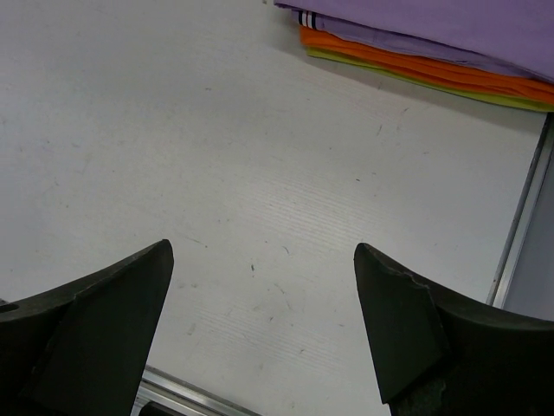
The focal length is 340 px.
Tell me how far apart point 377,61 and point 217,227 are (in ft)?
0.91

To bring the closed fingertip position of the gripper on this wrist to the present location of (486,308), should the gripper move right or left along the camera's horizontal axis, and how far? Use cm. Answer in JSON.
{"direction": "right", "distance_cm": 5.7}

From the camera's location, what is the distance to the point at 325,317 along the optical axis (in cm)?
39.8

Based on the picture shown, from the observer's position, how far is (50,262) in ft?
1.36

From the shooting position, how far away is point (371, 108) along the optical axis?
426 millimetres

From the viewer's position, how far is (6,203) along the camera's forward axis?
42.6 centimetres

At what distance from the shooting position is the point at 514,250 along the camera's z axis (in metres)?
0.40

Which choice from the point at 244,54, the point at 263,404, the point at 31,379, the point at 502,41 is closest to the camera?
the point at 31,379

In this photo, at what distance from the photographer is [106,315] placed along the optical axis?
91 mm

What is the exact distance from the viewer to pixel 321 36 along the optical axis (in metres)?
0.39

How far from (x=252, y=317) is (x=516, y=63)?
1.281ft

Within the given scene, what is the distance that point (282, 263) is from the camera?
40.7cm

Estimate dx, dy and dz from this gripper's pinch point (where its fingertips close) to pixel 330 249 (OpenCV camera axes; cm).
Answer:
(7.0, 2.7, 25.8)

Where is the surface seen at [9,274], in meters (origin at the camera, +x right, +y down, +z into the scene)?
(-0.331, 0.076, 0.415)

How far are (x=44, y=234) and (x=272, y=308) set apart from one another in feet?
0.98

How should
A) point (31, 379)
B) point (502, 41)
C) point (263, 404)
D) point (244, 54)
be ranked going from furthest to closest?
point (244, 54) > point (263, 404) > point (502, 41) > point (31, 379)

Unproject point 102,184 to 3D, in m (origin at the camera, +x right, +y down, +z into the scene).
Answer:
(-0.221, -0.037, 0.425)

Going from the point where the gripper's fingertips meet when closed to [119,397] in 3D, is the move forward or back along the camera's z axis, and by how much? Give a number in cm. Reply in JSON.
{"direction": "back", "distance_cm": 4.9}

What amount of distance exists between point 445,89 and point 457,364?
430 millimetres

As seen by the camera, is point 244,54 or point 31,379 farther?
point 244,54

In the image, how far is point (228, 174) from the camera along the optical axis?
42.2cm

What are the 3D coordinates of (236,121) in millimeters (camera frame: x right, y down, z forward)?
(-51, -116, 430)

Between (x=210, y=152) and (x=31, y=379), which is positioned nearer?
(x=31, y=379)

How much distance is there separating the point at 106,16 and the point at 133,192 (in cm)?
24.8

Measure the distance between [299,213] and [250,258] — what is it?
0.08 m

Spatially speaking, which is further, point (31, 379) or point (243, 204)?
point (243, 204)

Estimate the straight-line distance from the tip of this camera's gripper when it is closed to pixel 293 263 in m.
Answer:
0.26
